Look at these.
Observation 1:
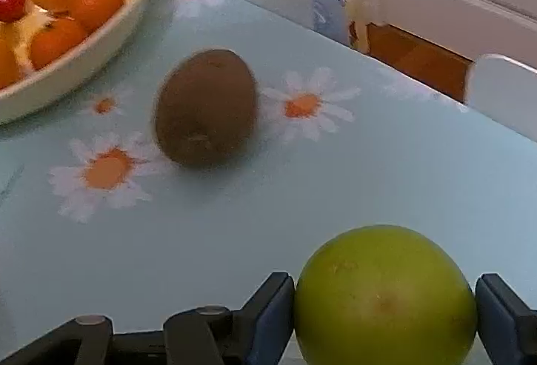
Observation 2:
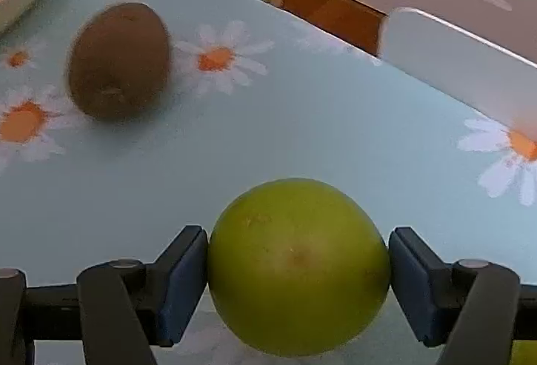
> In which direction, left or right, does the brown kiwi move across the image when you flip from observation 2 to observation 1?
right
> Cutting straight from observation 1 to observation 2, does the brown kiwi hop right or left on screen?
left
